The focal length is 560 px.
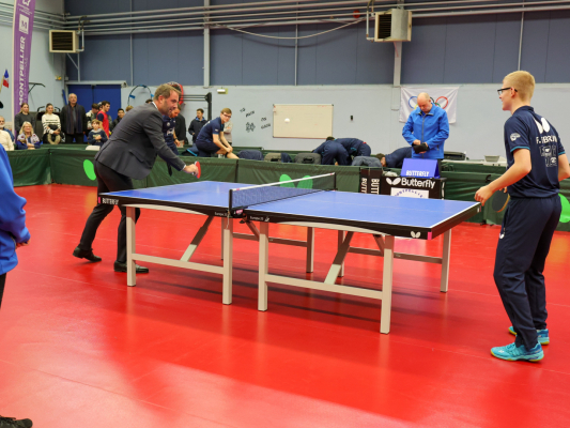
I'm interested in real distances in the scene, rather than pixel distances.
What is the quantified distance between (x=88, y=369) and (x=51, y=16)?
1697cm

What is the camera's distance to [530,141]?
3.30 m

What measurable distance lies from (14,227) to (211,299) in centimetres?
258

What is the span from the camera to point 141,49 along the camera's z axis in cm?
1689

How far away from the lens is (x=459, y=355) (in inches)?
143

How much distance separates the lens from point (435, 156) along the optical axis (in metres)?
8.17

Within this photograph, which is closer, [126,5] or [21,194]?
[21,194]

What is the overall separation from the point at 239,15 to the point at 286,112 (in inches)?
118

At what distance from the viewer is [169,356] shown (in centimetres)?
351

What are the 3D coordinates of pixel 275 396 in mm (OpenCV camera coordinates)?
(-52, 977, 3018)

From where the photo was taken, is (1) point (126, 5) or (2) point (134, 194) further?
(1) point (126, 5)

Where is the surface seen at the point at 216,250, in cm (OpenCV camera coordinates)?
(-77, 41, 634)

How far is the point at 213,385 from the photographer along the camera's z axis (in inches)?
123

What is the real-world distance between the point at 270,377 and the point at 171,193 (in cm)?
231

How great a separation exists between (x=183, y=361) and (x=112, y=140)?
2545 millimetres

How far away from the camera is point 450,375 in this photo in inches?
131

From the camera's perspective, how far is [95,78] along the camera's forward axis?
17.8 meters

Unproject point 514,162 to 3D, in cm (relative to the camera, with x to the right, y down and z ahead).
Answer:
(134, -30, 327)

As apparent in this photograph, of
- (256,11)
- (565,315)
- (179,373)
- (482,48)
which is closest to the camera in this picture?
(179,373)

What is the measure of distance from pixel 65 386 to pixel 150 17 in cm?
1516

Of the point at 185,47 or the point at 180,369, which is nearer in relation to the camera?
the point at 180,369

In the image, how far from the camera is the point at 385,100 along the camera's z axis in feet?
45.0

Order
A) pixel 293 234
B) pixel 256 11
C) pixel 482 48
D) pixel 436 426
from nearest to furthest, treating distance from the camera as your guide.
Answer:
pixel 436 426 → pixel 293 234 → pixel 482 48 → pixel 256 11
